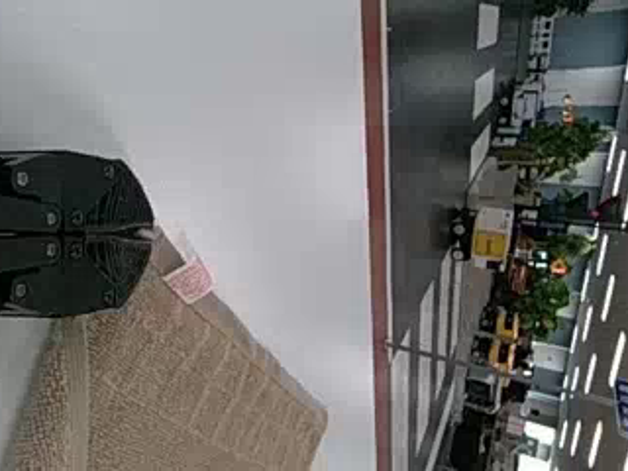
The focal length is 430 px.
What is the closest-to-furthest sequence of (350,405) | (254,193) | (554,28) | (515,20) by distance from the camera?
1. (254,193)
2. (350,405)
3. (515,20)
4. (554,28)

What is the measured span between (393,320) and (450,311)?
8.758 ft

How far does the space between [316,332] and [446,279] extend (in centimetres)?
546.5

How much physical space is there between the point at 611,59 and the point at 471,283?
933.6 cm

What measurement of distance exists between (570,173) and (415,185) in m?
5.739

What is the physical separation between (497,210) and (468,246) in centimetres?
57.1

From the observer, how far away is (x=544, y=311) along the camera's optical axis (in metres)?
9.589

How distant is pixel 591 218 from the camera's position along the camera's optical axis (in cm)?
581.2

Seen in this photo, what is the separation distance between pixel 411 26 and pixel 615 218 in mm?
4272

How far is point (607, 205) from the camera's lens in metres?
5.704

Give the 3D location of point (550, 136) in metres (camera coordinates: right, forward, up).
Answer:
(4.457, 8.214, 1.876)

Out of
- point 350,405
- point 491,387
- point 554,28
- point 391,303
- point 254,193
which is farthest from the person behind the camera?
point 554,28

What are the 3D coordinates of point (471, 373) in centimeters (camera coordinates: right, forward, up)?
(283.6, 780.2, -250.0)

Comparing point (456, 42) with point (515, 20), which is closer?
point (456, 42)

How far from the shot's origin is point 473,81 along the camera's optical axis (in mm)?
5765

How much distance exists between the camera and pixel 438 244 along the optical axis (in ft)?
16.469

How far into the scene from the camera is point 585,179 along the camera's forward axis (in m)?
12.602

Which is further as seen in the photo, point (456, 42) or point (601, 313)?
point (601, 313)

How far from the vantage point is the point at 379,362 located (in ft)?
11.387

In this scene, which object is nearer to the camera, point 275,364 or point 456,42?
point 275,364

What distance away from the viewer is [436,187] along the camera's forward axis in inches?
182.18

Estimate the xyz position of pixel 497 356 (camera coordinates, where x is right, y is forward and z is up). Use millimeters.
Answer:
(3348, 7941, -2215)

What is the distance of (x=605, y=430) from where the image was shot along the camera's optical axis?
8.461 meters
